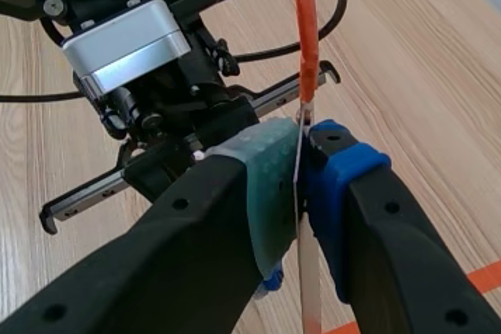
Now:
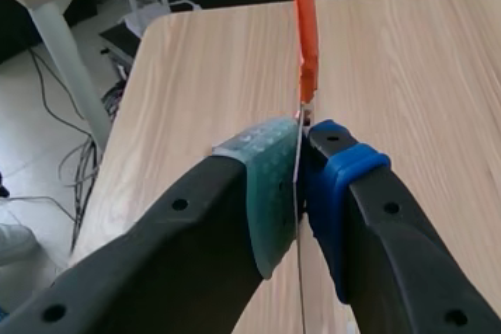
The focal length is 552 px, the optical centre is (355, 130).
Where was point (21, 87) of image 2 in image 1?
out of view
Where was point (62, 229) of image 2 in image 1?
out of view
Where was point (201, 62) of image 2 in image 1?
hidden
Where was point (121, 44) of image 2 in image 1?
out of view
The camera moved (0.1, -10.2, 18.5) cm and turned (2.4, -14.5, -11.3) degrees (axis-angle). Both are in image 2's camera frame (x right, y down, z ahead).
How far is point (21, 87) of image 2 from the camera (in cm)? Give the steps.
Same point in image 1: out of view, so can't triangulate
Depth by eye: about 178.8 cm
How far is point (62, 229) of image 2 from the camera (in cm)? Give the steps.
Same point in image 1: out of view, so can't triangulate
Depth by eye: about 134.1 cm
